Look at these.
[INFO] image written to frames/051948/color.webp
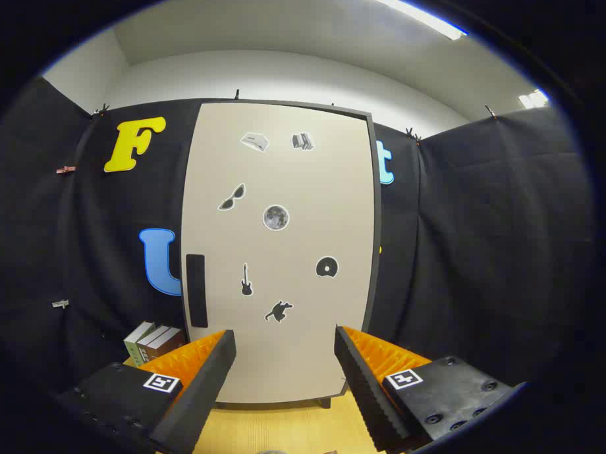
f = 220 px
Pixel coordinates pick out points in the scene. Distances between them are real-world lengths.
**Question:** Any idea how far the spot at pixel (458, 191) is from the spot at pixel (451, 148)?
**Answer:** 223 mm

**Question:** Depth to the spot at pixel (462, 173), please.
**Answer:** 714 mm

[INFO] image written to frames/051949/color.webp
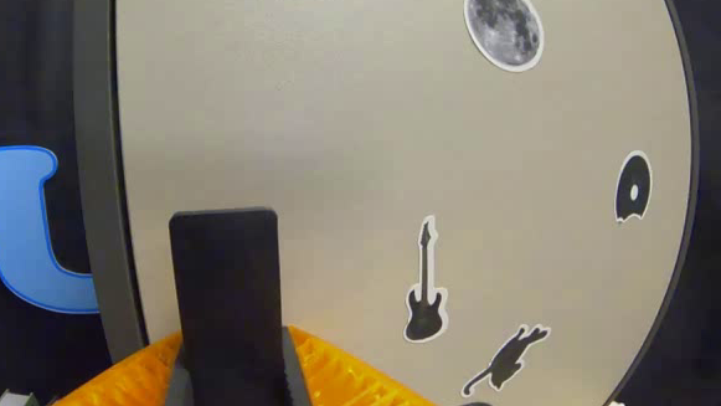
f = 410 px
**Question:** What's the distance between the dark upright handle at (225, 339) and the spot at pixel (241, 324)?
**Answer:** 7 mm

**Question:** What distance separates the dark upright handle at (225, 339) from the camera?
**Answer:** 102 mm

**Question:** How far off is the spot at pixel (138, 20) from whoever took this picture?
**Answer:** 113 mm

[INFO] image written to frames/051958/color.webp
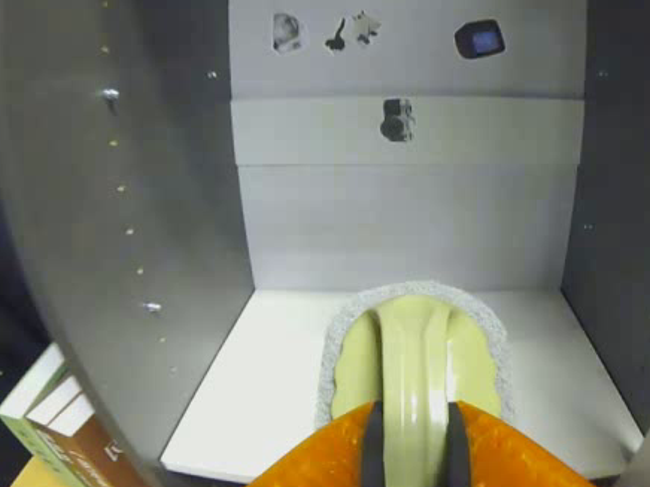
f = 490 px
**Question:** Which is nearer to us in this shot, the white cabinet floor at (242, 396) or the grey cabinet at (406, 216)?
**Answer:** the white cabinet floor

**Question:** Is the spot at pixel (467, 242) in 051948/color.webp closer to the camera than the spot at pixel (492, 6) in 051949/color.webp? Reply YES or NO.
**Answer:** NO

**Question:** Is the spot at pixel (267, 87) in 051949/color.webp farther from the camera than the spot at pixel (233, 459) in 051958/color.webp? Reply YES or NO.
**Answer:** NO

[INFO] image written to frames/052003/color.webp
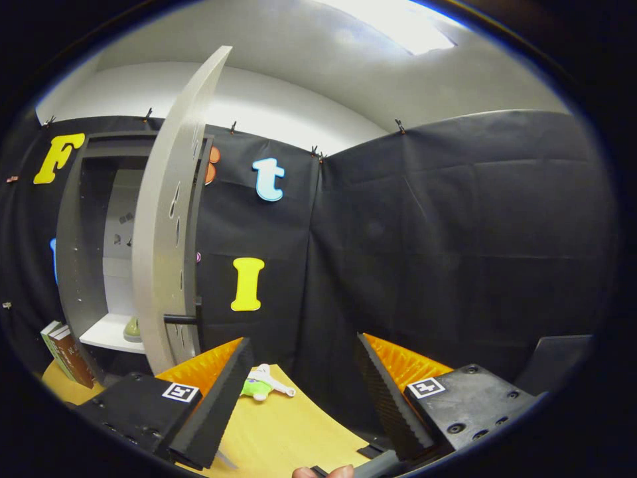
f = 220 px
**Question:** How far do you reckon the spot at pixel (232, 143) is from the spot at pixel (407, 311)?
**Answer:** 1224 mm

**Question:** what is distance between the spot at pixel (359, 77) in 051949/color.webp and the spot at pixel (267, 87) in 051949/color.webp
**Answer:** 33 mm

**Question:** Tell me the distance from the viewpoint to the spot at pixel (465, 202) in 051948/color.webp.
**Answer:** 723 mm

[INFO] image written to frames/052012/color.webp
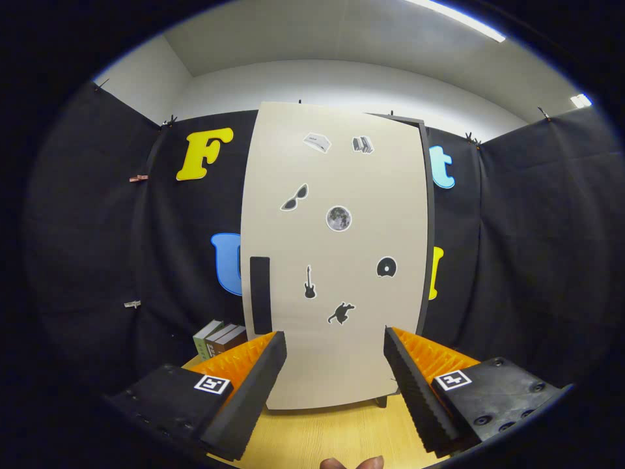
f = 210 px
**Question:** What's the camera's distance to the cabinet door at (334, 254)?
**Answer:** 343 mm

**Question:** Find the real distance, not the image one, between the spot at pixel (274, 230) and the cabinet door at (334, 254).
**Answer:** 106 mm

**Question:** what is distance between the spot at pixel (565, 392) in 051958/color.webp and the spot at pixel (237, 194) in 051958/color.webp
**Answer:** 392 mm

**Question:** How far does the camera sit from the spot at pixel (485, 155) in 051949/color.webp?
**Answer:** 162 mm

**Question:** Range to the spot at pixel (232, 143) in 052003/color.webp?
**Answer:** 1007 mm

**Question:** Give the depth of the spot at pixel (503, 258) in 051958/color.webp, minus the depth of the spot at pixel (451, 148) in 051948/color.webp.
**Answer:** -230 mm

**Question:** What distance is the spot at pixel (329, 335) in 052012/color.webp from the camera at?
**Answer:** 332 mm

